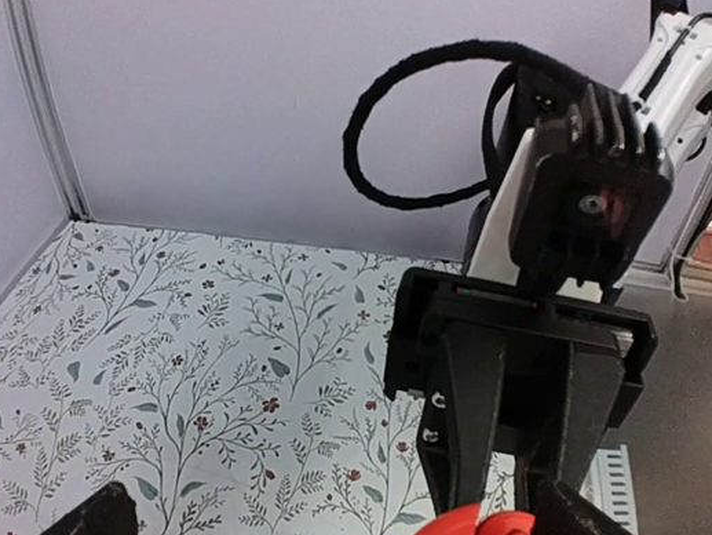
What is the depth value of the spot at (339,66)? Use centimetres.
About 55.2 cm.
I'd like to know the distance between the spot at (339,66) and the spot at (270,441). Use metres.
About 0.443 m.
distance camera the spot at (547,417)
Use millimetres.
About 159 mm.
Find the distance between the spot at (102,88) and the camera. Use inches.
About 23.8 in.
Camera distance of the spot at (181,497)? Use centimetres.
About 38.5 cm.
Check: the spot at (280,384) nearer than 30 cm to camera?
No.
